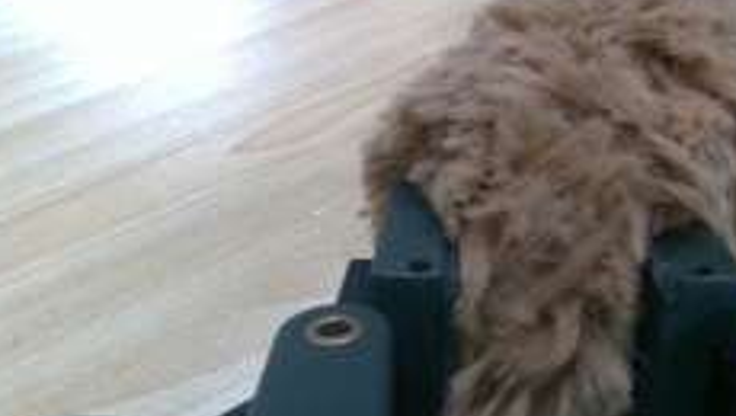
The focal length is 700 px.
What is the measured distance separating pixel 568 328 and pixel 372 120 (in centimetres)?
18.1

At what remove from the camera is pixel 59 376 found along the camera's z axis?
20.0 centimetres

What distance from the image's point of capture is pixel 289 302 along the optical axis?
8.37 inches

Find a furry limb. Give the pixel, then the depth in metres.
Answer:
(561, 251), 0.087 metres

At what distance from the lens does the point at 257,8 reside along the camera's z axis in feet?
0.952

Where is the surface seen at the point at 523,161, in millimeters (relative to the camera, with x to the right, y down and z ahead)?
(21, -6, 93)

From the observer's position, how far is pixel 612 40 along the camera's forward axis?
0.326 feet

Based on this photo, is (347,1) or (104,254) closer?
(104,254)

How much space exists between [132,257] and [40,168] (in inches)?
1.86

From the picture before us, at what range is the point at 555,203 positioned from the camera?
0.292 feet

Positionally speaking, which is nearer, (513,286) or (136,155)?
(513,286)

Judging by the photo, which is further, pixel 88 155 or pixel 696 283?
pixel 88 155

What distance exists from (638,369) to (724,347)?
0.012m

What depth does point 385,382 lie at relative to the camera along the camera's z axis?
0.222 feet

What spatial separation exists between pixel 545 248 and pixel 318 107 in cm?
18.2

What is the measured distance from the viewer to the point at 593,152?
3.56 inches

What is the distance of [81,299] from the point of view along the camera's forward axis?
0.213 meters

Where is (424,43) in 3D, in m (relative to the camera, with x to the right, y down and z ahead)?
(0.024, -0.066, 0.282)
